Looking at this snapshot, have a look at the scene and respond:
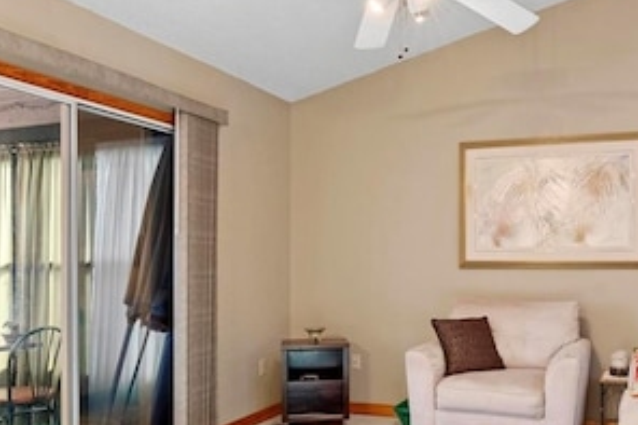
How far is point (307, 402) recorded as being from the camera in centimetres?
444

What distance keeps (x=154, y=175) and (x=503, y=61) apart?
8.06 ft

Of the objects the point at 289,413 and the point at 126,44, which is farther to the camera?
the point at 289,413

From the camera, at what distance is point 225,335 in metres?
4.33

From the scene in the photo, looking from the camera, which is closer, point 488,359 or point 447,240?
point 488,359

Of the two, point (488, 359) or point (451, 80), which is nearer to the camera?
point (488, 359)

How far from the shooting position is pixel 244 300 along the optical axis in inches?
179

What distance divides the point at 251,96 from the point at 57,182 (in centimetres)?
173

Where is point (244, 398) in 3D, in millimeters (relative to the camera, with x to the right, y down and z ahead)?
(-493, 1291, 4487)

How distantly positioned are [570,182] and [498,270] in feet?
2.58

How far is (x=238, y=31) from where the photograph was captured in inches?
153

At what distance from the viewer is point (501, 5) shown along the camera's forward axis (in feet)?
7.96

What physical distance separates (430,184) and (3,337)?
2.82m

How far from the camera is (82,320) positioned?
342 centimetres

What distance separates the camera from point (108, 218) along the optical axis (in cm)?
365

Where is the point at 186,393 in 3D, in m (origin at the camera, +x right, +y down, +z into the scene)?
(-0.76, 1.08, 3.88)

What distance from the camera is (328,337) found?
16.2ft

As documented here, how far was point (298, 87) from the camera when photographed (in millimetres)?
4901

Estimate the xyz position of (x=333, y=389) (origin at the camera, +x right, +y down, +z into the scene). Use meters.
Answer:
(0.11, 1.25, 4.48)

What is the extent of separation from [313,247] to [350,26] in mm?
1740

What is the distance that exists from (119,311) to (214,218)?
0.86 m
